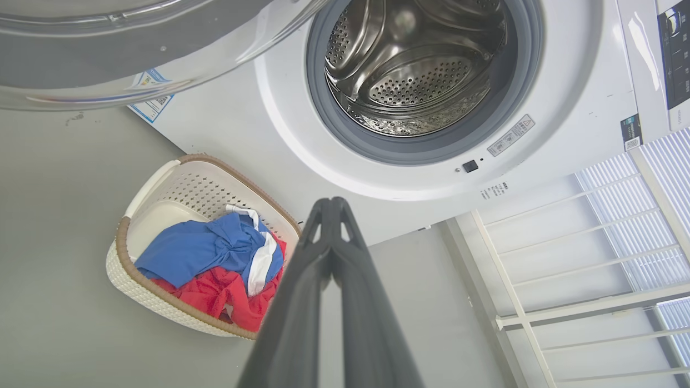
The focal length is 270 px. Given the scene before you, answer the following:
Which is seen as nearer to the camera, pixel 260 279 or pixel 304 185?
pixel 260 279

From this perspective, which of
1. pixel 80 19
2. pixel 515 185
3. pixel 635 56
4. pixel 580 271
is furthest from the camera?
pixel 580 271

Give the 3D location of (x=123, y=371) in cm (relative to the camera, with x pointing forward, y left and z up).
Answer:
(38.8, 32.5, -26.0)

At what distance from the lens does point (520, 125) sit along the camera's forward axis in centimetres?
44.6

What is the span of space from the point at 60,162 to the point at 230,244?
0.298 meters

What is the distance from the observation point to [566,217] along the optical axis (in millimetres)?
1658

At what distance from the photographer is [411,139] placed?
522mm

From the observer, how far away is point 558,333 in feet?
5.638

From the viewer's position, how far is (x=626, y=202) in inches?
57.52

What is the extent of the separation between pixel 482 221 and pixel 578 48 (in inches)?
70.43

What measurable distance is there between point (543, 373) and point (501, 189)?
2009 millimetres

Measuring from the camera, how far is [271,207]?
546 mm

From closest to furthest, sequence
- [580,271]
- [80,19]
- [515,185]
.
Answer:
1. [80,19]
2. [515,185]
3. [580,271]

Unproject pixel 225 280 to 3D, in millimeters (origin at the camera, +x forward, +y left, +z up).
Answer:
(444, 194, -141)

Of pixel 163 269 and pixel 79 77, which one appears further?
pixel 163 269

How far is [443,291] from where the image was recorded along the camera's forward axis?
142.6 centimetres

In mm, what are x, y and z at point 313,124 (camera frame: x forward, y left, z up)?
(496, 58, 127)

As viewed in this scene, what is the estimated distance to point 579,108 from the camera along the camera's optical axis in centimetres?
39.7

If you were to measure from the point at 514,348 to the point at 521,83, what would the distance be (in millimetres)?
2129

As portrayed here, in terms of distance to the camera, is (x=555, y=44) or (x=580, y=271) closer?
(x=555, y=44)

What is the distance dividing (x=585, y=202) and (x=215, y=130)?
1.995 m

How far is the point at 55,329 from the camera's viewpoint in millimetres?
346

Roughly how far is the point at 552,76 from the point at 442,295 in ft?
4.083
